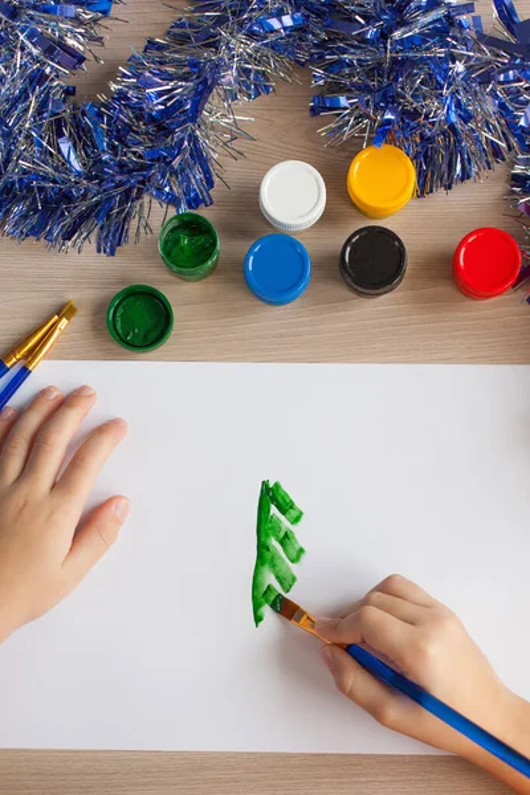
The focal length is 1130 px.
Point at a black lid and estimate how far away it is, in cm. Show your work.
Pixel: (374, 261)
Edge pixels: (367, 296), (379, 227)
Apparent size = sqrt((379 - 367)^2 + (296 - 227)^2) = 70 px
True size: about 3.6 cm
Distance = focal length * true size / apparent size = 1130 * 3.6 / 70 = 58.1 cm
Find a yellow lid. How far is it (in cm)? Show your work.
Pixel: (380, 180)
Edge pixels: (370, 216), (392, 146)
Apparent size = sqrt((392 - 370)^2 + (216 - 146)^2) = 73 px
True size: about 3.8 cm
Distance = focal length * true size / apparent size = 1130 * 3.8 / 73 = 58.8 cm
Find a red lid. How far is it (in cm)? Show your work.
Pixel: (486, 263)
Edge pixels: (467, 294), (505, 232)
Apparent size = sqrt((505 - 467)^2 + (294 - 232)^2) = 73 px
True size: about 3.8 cm
Distance = focal length * true size / apparent size = 1130 * 3.8 / 73 = 58.8 cm
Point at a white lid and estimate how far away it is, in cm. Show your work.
Pixel: (293, 196)
Edge pixels: (289, 231), (296, 160)
Apparent size = sqrt((296 - 289)^2 + (231 - 160)^2) = 71 px
True size: about 3.7 cm
Distance = focal length * true size / apparent size = 1130 * 3.7 / 71 = 58.9 cm
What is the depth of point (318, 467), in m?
0.588
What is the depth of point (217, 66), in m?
0.561
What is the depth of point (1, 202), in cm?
59.5
